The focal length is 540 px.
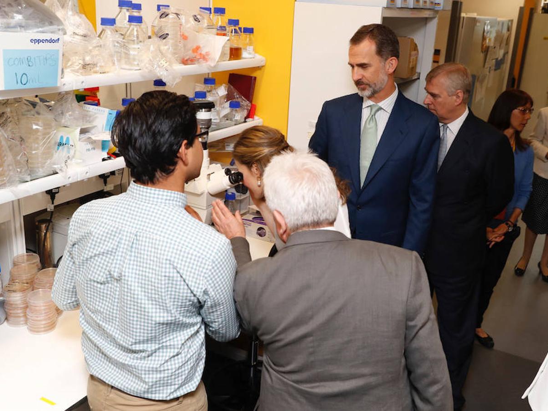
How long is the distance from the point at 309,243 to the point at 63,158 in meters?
1.05

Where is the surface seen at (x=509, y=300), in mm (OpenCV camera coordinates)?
(1839, 740, 4219)

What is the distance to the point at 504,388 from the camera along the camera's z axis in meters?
3.13

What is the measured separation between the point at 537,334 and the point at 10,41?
12.1 ft

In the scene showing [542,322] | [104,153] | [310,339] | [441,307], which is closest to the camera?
[310,339]

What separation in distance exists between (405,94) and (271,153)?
1690 millimetres

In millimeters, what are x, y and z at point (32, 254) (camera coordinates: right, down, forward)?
(-954, 194, 2123)

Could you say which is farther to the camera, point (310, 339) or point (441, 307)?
point (441, 307)

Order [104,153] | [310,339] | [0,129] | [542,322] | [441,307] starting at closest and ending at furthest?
[310,339]
[0,129]
[104,153]
[441,307]
[542,322]

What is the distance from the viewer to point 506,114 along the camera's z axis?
11.0 feet

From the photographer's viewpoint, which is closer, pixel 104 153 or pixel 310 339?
pixel 310 339

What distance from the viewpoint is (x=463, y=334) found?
278 cm

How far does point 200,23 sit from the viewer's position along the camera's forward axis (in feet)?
8.66

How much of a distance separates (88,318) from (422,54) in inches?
103

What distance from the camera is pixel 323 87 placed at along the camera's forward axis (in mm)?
2950

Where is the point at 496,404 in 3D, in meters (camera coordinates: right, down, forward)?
(1.23, 1.10, 2.98)

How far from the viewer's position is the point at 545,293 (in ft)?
14.3

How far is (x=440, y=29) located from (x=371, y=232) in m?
2.59

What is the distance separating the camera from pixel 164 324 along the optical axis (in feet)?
4.48

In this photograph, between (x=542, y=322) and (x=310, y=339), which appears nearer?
(x=310, y=339)

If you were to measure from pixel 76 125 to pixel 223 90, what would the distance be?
41.8 inches

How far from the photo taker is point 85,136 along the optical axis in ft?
6.53

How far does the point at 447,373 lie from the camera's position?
4.74 feet
